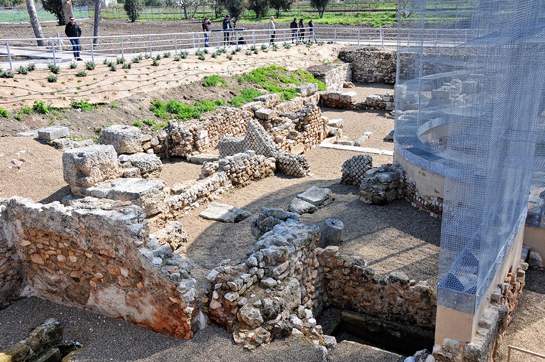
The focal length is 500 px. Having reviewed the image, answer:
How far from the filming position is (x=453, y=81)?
27.7 ft

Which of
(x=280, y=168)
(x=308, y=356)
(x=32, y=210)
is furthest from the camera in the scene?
(x=280, y=168)

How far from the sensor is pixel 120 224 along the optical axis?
6.20 meters

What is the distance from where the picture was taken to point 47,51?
19234 millimetres

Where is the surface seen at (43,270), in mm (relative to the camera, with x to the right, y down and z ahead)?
(-3351, 1315, 7281)

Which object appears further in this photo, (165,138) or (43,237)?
(165,138)

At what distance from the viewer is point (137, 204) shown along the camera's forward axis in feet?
30.5

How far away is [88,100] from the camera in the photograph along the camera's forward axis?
15.3 m

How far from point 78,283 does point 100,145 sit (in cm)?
541

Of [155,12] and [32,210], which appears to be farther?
[155,12]

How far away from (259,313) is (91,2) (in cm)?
5174

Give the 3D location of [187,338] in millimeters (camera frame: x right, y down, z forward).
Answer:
(-1061, 1953, 6168)

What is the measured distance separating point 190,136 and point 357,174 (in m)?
5.59

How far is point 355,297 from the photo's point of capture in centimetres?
790

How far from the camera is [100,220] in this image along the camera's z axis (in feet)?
20.8

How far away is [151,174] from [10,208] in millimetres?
5103

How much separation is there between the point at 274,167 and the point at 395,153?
11.4ft

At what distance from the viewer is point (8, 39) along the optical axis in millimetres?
15500

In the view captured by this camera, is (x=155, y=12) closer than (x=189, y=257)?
No

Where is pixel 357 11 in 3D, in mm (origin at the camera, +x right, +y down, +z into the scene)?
(7336, -14557, 42656)

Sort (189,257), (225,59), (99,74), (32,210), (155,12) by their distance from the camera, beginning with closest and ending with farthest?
(32,210) → (189,257) → (99,74) → (225,59) → (155,12)

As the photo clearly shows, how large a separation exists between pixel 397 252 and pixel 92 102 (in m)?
10.9

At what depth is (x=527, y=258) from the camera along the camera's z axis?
8.71 meters
